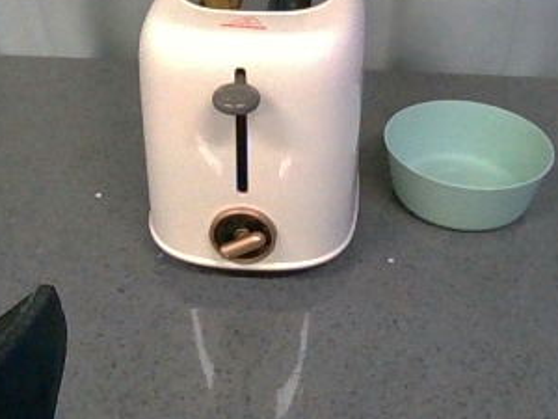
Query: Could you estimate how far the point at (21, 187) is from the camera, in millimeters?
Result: It's roughly 556 mm from the lens.
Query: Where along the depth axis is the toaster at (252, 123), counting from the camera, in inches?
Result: About 15.5 in from the camera.
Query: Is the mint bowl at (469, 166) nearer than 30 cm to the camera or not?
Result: nope
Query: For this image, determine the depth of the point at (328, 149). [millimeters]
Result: Its depth is about 410 mm.
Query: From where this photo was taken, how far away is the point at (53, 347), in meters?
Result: I'd say 0.099 m.
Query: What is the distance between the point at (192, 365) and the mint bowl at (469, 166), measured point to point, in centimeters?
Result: Best guess: 27.9 cm.
